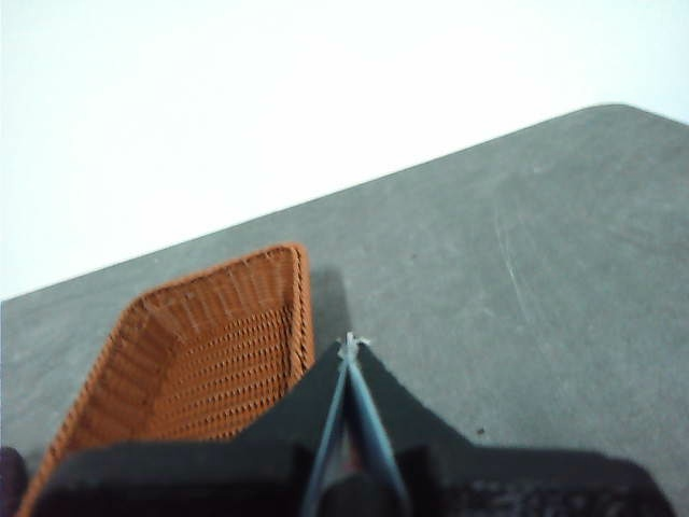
In the tool frame, the basket at (205, 355)'s up/down displacement from the approach line is 187mm down.
The off-center distance of the basket at (205, 355) from the gripper centerline is 142mm left.
The forward distance from the fingertips along the gripper's axis to the basket at (205, 355) is 289mm.
